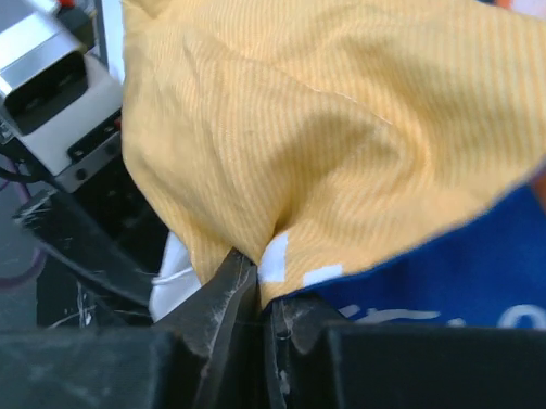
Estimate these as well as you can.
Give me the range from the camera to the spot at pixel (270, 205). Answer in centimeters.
12.1 cm

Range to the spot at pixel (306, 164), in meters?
0.123 m

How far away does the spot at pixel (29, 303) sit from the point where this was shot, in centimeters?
52.4 cm

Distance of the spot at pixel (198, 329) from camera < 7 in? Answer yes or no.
yes

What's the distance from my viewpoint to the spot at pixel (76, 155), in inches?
7.7 in

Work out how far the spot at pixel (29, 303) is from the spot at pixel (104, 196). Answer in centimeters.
40.6 cm

